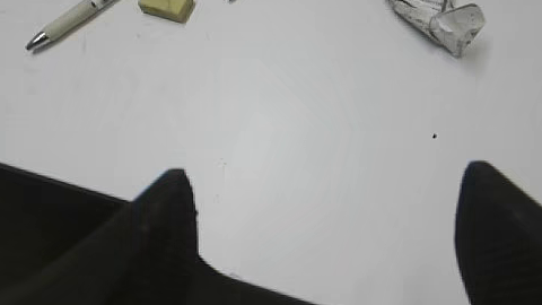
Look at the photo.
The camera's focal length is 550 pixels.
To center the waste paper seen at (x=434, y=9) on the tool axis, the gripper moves 7.8 centimeters to the right and 3.3 centimeters down.
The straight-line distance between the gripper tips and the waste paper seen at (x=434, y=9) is 28.2 centimeters.
